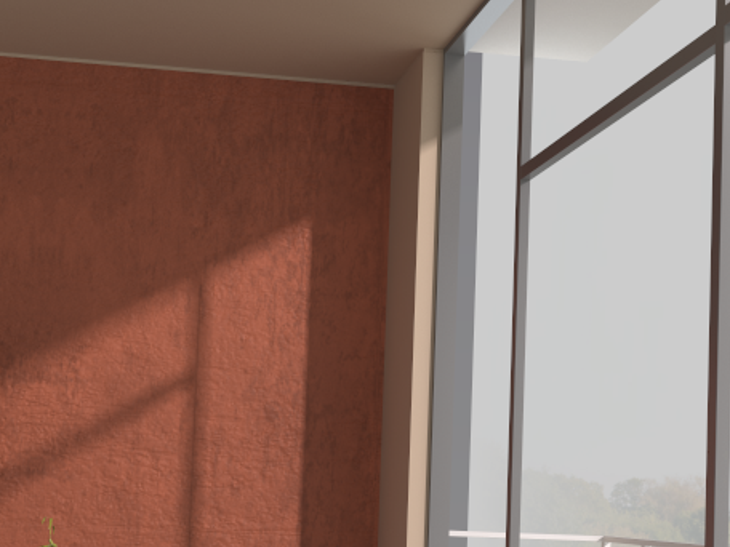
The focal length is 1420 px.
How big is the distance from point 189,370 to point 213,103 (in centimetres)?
125

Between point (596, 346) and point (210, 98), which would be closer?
point (210, 98)

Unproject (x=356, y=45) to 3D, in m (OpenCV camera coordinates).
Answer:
(-0.04, -0.98, 6.26)

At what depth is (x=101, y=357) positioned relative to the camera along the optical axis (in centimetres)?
636

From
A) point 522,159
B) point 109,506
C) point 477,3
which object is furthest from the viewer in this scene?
point 109,506

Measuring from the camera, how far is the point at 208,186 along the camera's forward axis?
21.6 feet

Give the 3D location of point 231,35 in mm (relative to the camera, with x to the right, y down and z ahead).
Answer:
(-574, -1010, 6173)

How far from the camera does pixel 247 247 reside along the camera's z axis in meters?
6.57

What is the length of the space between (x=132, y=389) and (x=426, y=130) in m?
1.74

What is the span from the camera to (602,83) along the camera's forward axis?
24158 mm

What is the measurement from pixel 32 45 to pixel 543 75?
1900 cm

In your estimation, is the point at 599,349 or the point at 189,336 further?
the point at 599,349

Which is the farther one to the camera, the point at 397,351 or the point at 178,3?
the point at 397,351

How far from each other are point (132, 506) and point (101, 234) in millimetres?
1242

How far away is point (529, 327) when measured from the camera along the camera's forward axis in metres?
24.1

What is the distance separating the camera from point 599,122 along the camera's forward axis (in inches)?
175

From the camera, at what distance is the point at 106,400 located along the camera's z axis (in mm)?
6337

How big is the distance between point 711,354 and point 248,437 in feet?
11.0

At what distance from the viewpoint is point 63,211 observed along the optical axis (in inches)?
253

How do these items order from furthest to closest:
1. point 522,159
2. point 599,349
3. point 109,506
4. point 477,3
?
1. point 599,349
2. point 109,506
3. point 477,3
4. point 522,159

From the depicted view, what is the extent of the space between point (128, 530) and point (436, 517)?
1406 millimetres

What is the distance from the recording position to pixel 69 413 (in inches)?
248

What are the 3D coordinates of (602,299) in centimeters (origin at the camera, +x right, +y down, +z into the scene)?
(389, 45, 2354)
